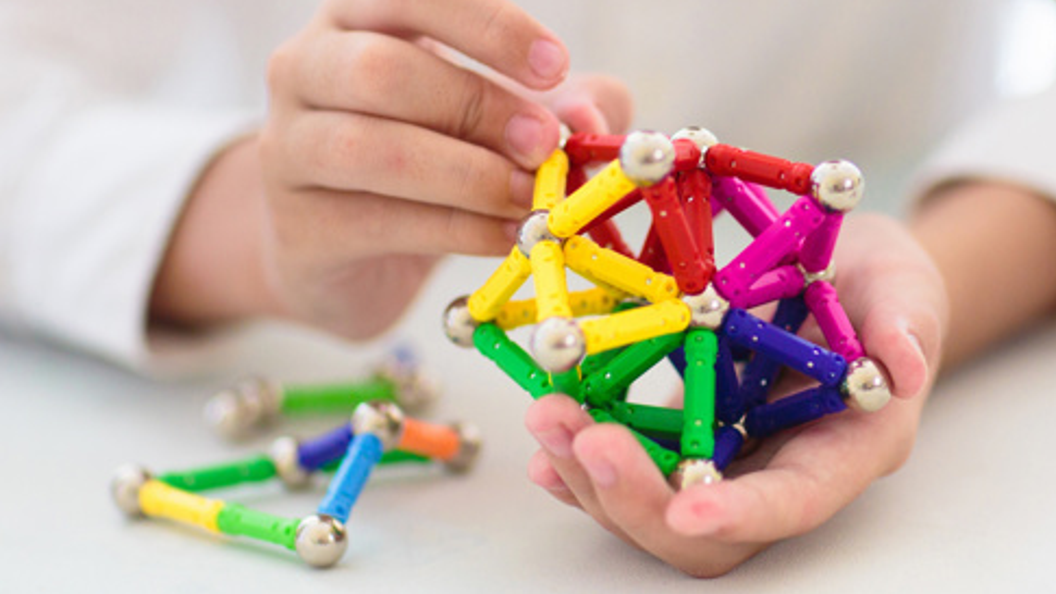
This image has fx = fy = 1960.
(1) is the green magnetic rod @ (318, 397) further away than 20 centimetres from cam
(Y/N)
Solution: Y
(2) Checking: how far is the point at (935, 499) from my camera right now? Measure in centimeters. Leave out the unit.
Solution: 41.0
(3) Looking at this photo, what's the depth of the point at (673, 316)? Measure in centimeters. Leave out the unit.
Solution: 37.2
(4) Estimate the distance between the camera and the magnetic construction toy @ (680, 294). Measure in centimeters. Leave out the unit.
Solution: 38.2
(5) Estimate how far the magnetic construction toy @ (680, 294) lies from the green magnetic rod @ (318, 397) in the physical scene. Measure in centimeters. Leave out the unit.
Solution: 13.4
